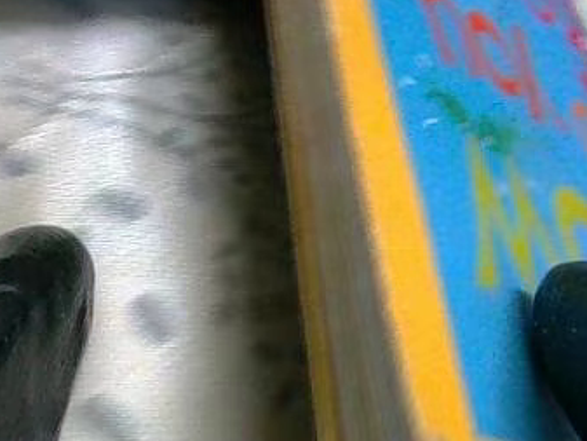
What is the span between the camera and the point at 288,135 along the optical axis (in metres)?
0.110

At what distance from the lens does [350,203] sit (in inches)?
3.71

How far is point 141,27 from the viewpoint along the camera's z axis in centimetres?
13.2

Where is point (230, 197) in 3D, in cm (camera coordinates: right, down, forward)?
(-1.2, -0.4, 12.8)

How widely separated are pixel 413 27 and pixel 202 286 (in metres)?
0.060

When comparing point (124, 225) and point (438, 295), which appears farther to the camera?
point (124, 225)

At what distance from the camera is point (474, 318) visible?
9.6 centimetres

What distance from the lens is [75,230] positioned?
109 millimetres

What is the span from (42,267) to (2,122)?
0.037 m

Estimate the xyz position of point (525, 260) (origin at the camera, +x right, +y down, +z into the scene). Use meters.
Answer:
(0.038, 0.007, 0.115)

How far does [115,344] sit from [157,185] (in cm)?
3.0

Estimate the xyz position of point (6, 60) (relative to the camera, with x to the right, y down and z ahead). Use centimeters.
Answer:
(-4.7, -2.6, 11.3)

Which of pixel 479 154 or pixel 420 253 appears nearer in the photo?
pixel 420 253

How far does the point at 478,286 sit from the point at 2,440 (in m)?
0.065

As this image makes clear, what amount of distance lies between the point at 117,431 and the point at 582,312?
0.065 metres

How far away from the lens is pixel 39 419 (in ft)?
0.261

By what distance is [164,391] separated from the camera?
0.104 m

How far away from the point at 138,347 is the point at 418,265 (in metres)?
0.044

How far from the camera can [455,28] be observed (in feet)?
0.462

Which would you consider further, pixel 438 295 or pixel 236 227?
pixel 236 227

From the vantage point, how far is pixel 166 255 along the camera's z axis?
0.381 feet
